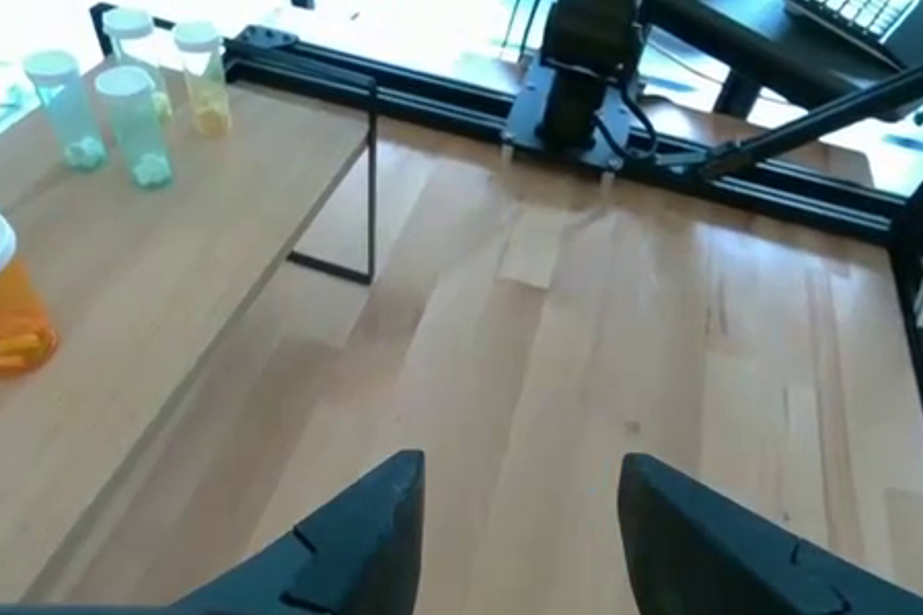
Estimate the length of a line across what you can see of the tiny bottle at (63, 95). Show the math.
True size: about 6.5 cm
Endpoints: (44, 53), (96, 167)
Apparent size = sqrt((96 - 44)^2 + (167 - 53)^2) = 125 px
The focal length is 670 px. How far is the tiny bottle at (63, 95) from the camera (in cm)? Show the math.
Depth = focal length * true size / apparent size = 670 * 6.5 / 125 = 34.8 cm
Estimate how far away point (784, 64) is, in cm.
80.6
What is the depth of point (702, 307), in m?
0.60
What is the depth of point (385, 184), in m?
0.66
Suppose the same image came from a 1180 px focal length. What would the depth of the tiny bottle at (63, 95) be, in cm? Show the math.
Depth = focal length * true size / apparent size = 1180 * 6.5 / 125 = 61.4 cm
